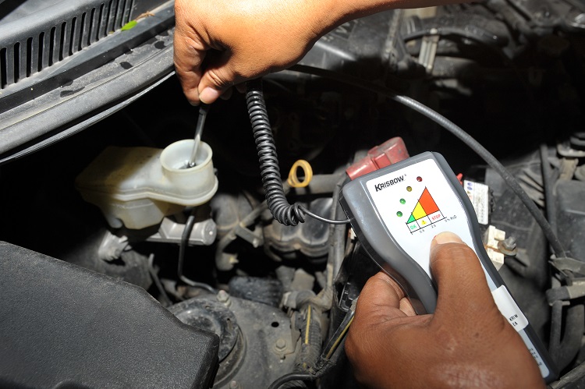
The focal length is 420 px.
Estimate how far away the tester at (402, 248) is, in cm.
24.8
